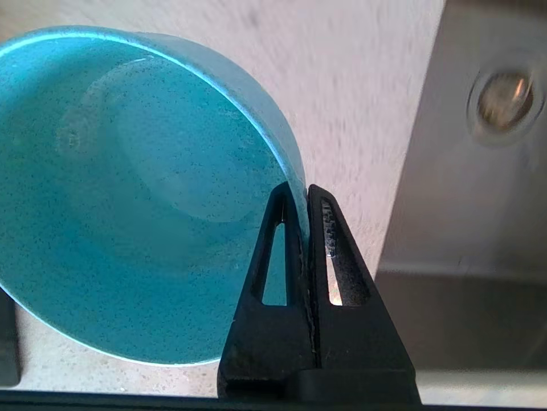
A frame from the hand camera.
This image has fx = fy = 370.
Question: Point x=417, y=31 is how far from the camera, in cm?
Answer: Its depth is about 26.3cm.

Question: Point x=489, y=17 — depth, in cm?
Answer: Approximately 47.9cm.

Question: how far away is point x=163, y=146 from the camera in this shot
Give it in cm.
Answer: It's about 16.0cm away.

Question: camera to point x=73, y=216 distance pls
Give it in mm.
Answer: About 158mm.

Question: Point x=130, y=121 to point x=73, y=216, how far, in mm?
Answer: 49mm

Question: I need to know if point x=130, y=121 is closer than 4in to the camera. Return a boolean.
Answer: false

